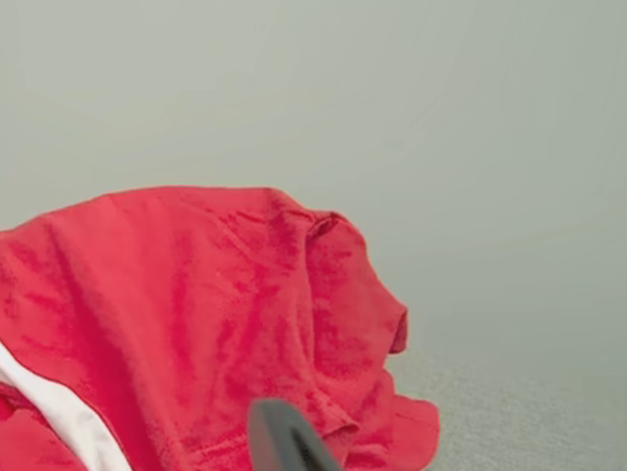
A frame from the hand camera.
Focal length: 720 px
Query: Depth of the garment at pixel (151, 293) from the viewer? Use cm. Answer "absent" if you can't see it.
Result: 28.0 cm
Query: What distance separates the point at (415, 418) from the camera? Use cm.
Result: 34.1 cm
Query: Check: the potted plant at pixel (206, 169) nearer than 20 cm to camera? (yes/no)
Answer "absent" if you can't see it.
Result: absent
